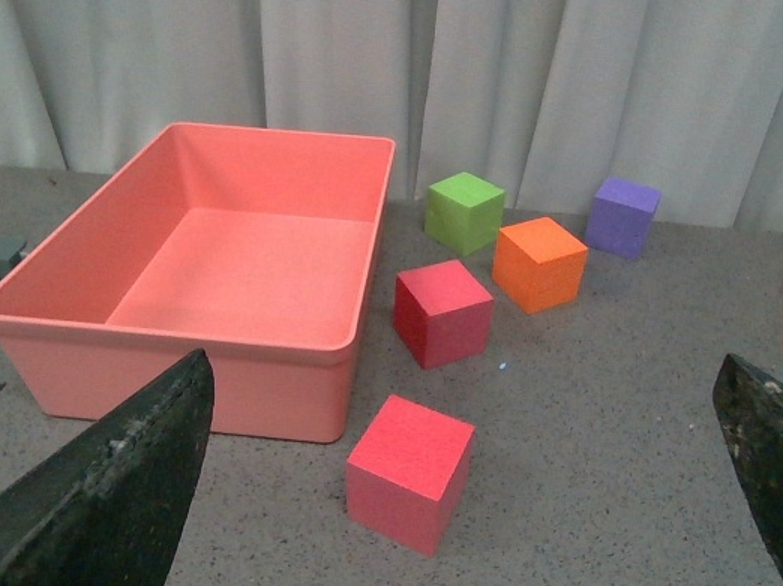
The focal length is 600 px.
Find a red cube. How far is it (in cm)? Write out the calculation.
Location: (410, 472)
Edge pixels: (381, 532), (432, 409)
Span in the image = sqrt((432 - 381)^2 + (532 - 409)^2) = 133 px
Physical span ≈ 8.0 cm
Distance = focal length * physical span / span in the image = 600 * 8.0 / 133 = 36.1 cm
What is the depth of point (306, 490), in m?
0.391
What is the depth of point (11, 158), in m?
0.751
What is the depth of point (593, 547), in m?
0.368
